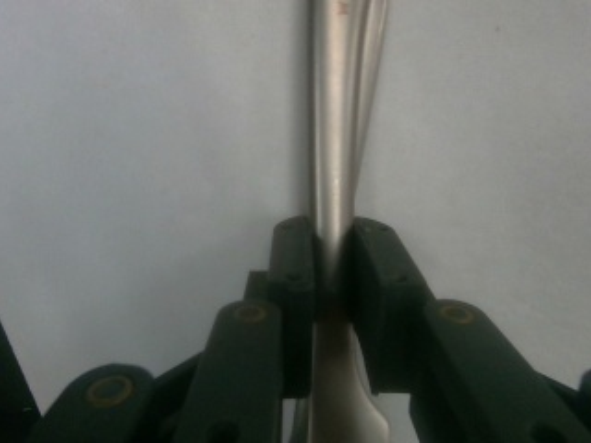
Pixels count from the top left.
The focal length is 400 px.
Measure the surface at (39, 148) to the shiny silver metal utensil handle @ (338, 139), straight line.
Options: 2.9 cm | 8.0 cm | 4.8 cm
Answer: 8.0 cm
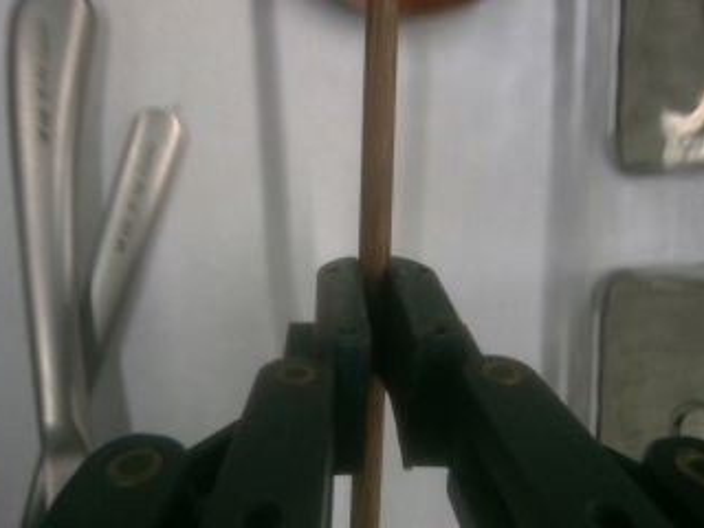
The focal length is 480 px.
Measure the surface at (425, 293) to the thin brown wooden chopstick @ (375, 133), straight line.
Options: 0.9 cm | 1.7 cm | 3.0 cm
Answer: 3.0 cm
